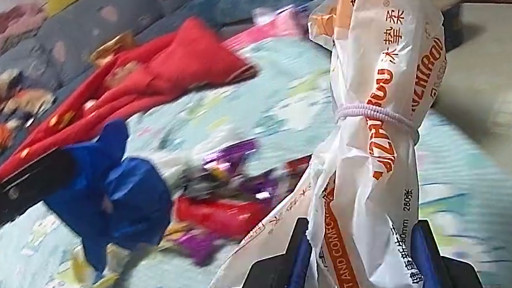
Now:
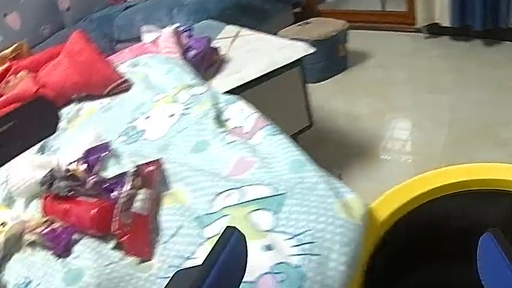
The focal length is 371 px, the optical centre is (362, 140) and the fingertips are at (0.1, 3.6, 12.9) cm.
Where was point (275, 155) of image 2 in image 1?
[447, 148]
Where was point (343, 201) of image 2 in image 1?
out of view
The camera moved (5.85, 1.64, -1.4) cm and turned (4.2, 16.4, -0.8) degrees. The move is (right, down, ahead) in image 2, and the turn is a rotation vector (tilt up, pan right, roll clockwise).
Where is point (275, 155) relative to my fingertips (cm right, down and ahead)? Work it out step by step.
Same point in image 1: (447, 148)
Lens distortion: small
With the camera's turn undone = (447, 148) rotated by (-4.2, -16.4, 0.8) degrees = (339, 175)
Parallax in x = 339 - 275 = 64 px
Pixels from centre = 339 - 362 = -23 px
Depth = (focal length × move right - pixels from centre × move ahead) / parallax = (371 × 5.85 - (-23) × (-1.4)) / 64 = (2170.35 - 32.2) / 64 = 2138.15 / 64 = 33.4 cm
Right of the camera ≈ -8.0 cm
Down from the camera ≈ 1.4 cm
Offset = (right, down, depth) - fingertips = (-8.0, 1.4, 33.4) - (0.1, 3.6, 12.9) = (-8.1, -2.2, 20.5) cm
Between the fingers? no
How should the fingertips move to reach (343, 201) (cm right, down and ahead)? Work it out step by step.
Same point in image 1: out of view, so can't triangulate
Estimated depth ≈ 28.4 cm
Right of the camera = (x - centre x) × depth / focal length = (343 - 362) × 28.4 / 371 = -1.5 cm
Down from the camera = (y - centre y) × depth / focal length = (201 - 140) × 28.4 / 371 = 4.7 cm
Offset = (right, down, depth) - fingertips = (-1.5, 4.7, 28.4) - (0.1, 3.6, 12.9) = (-1.6, 1.1, 15.5) cm
Between the fingers? no
